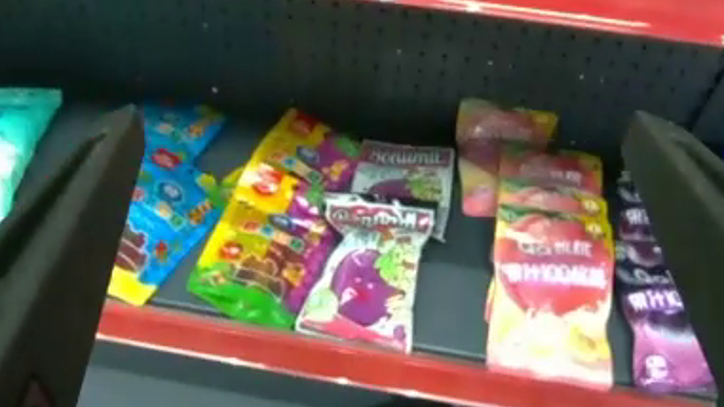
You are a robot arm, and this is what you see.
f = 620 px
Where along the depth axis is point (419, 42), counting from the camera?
about 0.657 metres
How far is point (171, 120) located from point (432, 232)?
about 0.313 metres
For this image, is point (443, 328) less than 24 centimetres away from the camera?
nope
